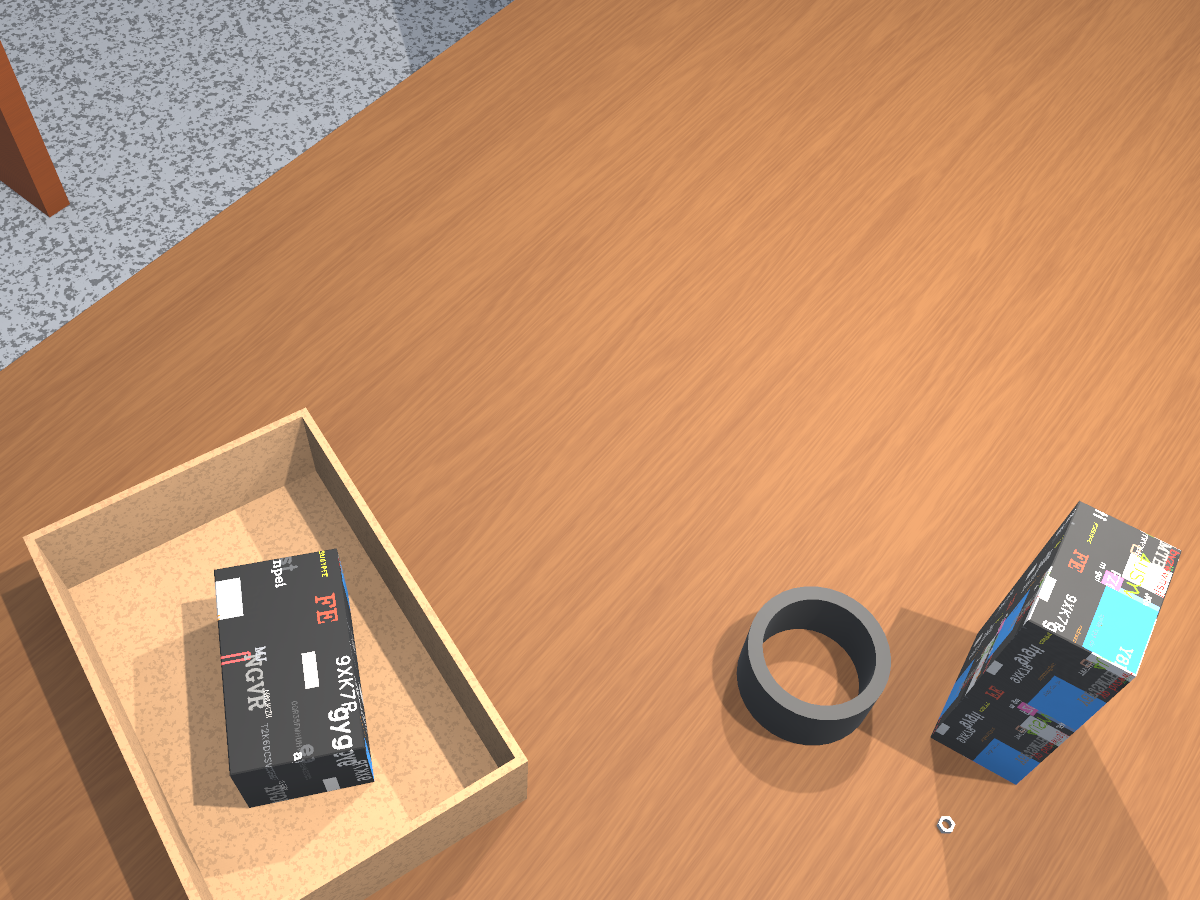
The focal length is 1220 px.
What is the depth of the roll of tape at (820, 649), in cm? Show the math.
Actual size ≈ 10.6 cm
Opposite edges: (777, 736), (848, 596)
Size in pixels = sqrt((848 - 777)^2 + (736 - 596)^2) = 157 px
Depth = focal length * actual size / size in pixels = 1220 * 10.6 / 157 = 82.4 cm
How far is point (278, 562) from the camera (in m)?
0.798
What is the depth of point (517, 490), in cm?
91.9
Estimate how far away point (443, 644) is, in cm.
77.1
